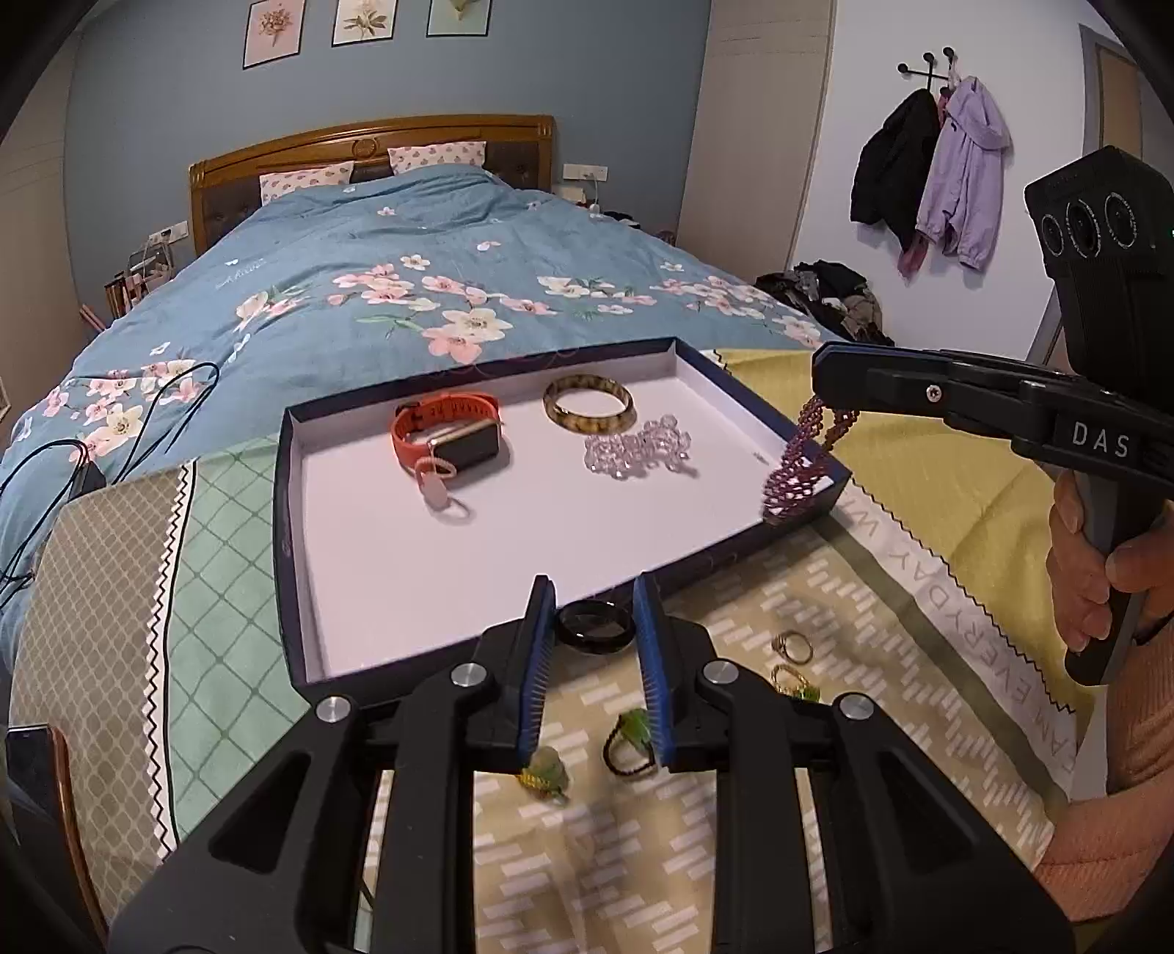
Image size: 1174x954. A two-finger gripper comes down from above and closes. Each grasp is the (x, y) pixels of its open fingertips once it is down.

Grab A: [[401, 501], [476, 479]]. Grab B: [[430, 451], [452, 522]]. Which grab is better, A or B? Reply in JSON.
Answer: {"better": "A", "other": "blocked"}

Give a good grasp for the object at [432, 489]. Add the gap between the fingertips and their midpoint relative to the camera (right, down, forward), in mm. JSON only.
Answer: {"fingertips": [[401, 514], [475, 456]], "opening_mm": 58, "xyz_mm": [-81, 6, 233]}

